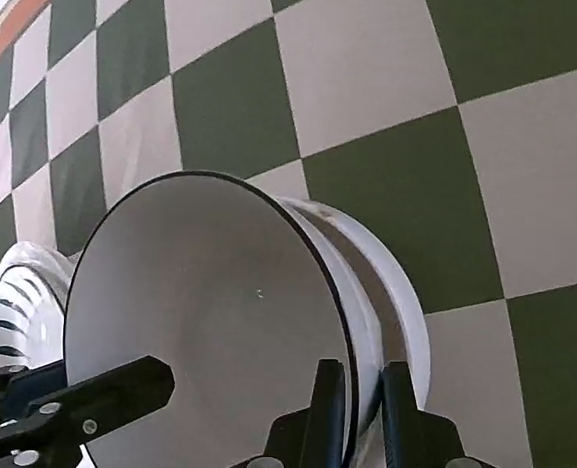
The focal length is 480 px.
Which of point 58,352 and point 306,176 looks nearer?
point 306,176

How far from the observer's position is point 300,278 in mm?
158

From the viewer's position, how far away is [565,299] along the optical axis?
0.504ft

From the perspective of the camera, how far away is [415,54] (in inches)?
7.29

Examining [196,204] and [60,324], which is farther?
[60,324]

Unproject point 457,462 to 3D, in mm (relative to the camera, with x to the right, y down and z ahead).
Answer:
(30, 42, 78)

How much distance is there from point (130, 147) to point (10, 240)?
7.59 inches

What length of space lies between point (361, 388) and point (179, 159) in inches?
7.30

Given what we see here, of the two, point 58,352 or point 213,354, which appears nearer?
point 213,354

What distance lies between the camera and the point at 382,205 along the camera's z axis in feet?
0.636

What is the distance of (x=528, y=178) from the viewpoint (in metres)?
0.162

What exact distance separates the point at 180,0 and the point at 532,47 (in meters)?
0.201

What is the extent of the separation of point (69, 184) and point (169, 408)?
0.216 metres

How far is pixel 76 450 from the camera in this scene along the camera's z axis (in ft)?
0.384

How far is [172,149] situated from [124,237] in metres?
0.118

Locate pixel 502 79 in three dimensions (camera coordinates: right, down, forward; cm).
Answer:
(8.0, -6.0, 16.6)

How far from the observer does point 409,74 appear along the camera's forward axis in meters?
0.187

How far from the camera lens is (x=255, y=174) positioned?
0.752ft

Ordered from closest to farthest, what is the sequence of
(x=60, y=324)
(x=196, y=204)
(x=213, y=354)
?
(x=196, y=204), (x=213, y=354), (x=60, y=324)

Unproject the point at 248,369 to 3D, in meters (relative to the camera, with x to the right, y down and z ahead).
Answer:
(-0.015, 0.047, 0.166)

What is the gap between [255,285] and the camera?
0.540 feet

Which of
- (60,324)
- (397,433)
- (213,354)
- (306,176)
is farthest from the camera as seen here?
(60,324)

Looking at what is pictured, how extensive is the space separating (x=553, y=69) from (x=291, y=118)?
116 mm
